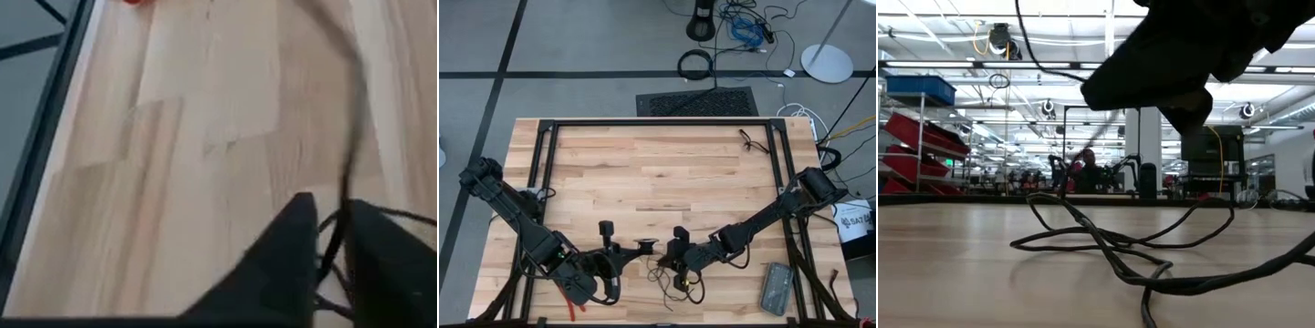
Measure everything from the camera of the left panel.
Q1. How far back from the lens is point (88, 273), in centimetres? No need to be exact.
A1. ~24 cm

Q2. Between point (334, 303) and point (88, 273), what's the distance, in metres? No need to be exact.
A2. ~0.12 m

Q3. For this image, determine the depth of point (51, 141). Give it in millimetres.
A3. ~299 mm

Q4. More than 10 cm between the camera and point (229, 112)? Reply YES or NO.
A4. YES

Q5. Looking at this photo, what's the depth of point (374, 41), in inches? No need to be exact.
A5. ~10 in

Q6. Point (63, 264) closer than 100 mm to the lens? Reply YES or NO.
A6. NO

